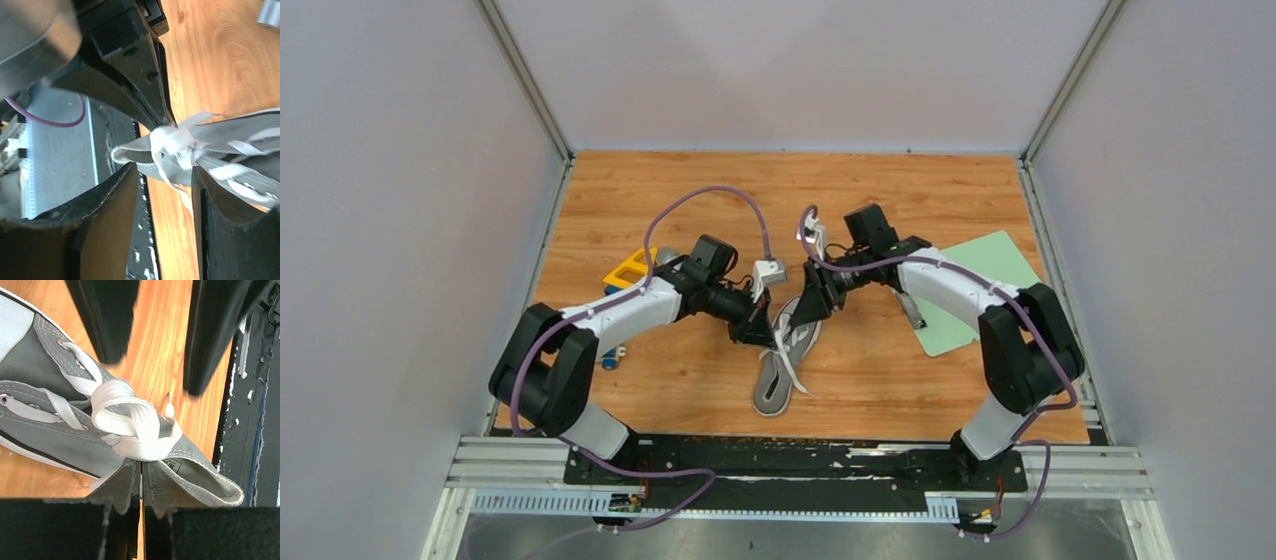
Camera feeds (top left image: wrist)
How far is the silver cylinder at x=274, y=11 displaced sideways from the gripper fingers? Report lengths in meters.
0.094m right.
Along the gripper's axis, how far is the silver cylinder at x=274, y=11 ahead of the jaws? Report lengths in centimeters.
About 14.2cm.
